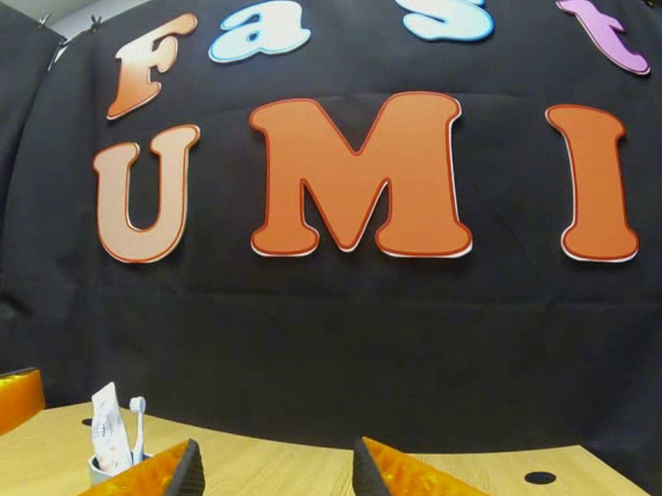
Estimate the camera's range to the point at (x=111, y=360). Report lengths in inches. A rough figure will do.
Depth: 26 inches.
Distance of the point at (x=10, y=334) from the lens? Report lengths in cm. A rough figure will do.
About 62 centimeters from the camera.
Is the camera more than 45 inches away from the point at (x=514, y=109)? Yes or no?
no
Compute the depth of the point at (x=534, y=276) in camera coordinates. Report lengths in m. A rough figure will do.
Estimated at 0.51 meters.
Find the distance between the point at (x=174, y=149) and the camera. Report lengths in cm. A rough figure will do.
65 centimeters from the camera.
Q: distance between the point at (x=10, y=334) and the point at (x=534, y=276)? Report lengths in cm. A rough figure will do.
~110 centimeters
